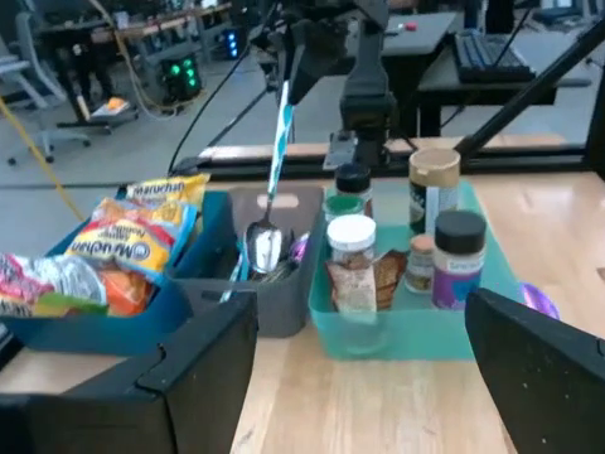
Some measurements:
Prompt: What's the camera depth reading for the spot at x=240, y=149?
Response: 89.4cm

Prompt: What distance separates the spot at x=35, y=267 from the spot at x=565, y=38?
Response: 129.1cm

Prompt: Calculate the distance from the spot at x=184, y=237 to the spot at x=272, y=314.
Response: 16.9cm

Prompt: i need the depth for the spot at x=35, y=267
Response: 39.8cm

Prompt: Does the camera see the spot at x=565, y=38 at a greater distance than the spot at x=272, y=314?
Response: Yes

